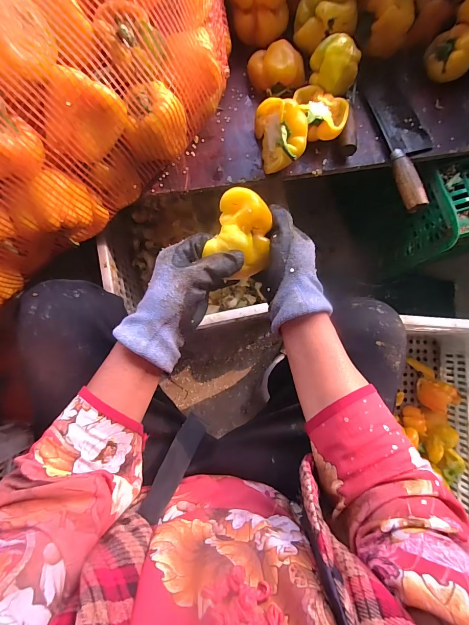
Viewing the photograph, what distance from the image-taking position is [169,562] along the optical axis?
0.225m

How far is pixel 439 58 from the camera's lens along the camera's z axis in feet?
1.626

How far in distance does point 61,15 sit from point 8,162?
0.151 metres

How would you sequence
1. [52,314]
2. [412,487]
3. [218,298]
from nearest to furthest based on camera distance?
[412,487], [52,314], [218,298]

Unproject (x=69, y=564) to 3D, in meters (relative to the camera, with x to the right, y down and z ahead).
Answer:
(-0.108, 0.164, 0.205)

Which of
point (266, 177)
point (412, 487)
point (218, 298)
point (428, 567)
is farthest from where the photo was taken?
point (218, 298)

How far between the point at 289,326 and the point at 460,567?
0.222 m

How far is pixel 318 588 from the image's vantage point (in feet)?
0.642

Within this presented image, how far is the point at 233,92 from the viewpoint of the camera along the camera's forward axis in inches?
20.81

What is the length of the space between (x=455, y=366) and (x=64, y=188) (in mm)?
940

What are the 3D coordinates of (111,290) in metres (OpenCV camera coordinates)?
(-0.217, -0.039, 0.551)

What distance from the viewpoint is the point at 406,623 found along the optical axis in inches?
6.81

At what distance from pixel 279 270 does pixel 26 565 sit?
0.983 ft

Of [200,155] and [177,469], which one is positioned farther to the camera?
[200,155]

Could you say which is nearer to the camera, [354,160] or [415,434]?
[354,160]

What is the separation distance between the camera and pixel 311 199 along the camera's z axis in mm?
857

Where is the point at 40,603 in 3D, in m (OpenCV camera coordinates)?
(-0.113, 0.169, 0.183)

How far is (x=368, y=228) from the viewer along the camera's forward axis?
2.649ft

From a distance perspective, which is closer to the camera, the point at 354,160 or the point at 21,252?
the point at 21,252

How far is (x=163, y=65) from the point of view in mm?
351

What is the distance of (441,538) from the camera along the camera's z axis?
22.9cm

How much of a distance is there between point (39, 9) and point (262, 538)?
0.515 m

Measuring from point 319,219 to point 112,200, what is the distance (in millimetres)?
601
